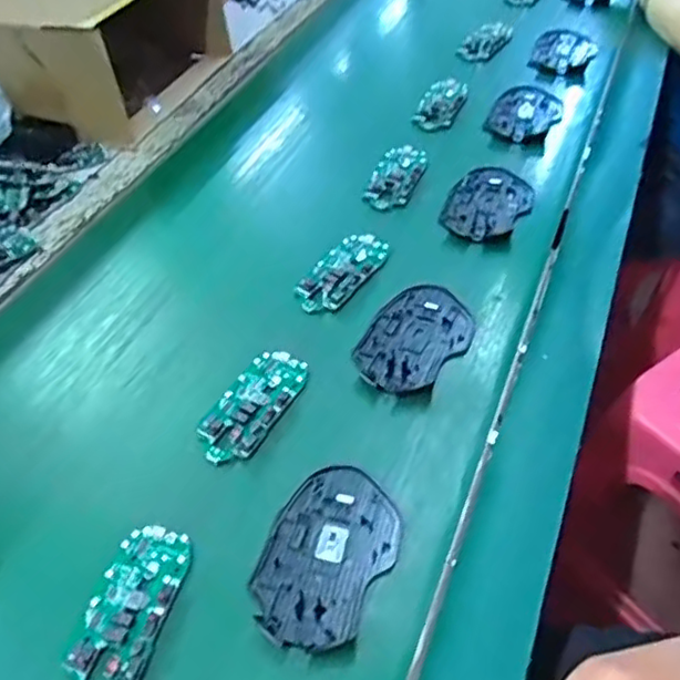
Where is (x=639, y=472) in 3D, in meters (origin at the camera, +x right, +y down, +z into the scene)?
(0.360, 0.159, 0.838)

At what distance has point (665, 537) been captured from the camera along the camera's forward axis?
4.107 ft

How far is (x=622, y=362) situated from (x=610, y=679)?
40.57 inches

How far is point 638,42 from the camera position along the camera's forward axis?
2.797 ft

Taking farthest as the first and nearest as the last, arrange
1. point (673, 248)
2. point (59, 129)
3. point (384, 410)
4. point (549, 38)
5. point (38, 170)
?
point (673, 248), point (549, 38), point (59, 129), point (38, 170), point (384, 410)

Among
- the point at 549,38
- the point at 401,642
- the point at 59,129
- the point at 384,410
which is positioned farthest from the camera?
the point at 549,38

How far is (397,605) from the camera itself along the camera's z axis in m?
0.387

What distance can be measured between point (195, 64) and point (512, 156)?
414 millimetres

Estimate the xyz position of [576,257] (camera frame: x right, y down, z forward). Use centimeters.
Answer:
(19.3, -6.7, 57.0)

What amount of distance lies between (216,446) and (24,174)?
1.240 feet

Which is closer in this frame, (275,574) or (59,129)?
(275,574)

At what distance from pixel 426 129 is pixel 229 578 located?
52.4 cm

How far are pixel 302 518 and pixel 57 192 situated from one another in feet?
1.427

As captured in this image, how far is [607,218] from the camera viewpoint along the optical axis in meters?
0.599

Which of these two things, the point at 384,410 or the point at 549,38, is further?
the point at 549,38

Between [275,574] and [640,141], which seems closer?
[275,574]

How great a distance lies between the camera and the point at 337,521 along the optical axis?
421mm

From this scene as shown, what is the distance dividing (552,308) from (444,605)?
25.5 centimetres

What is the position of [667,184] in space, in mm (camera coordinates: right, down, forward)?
(459, -218, 976)

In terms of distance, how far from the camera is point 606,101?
0.753 metres

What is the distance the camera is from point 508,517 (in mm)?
423

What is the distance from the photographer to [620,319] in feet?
4.012

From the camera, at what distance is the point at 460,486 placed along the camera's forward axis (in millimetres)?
442
